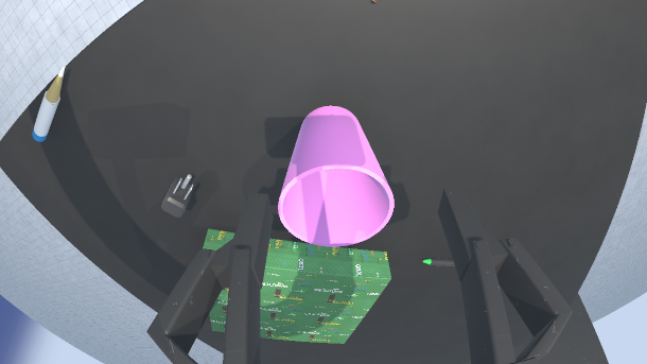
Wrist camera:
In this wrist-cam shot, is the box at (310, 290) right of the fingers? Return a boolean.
false

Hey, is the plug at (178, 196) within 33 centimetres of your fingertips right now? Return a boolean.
true

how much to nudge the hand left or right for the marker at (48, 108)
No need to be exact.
Roughly 29 centimetres to the left.

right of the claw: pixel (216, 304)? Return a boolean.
false

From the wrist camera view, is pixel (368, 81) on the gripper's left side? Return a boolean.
false

